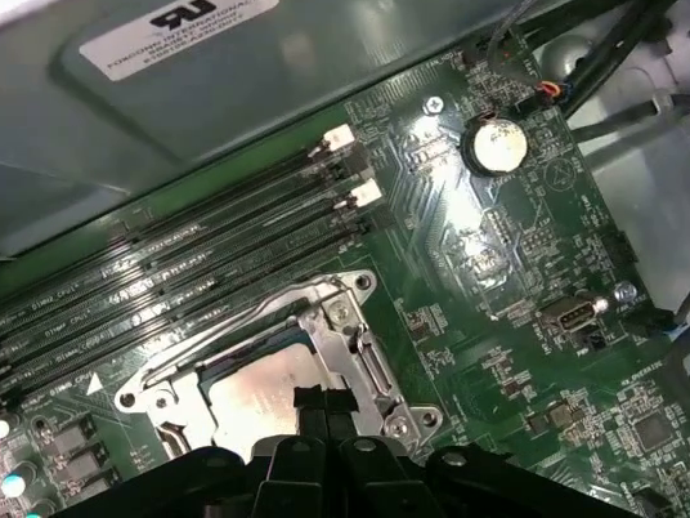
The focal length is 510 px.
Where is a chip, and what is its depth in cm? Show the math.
Pixel: (653, 431)
Opposite edges: (638, 438), (668, 423)
Span in pixels = sqrt((668 - 638)**2 + (438 - 423)**2) = 34 px
Physical span ~ 1.3 cm
Depth = focal length * physical span / span in pixels = 510 * 1.3 / 34 = 19.5 cm
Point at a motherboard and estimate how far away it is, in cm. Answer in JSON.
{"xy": [416, 250], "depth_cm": 19.0}
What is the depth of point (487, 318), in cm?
19.1
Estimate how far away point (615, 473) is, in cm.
19.2
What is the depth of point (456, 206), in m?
0.191
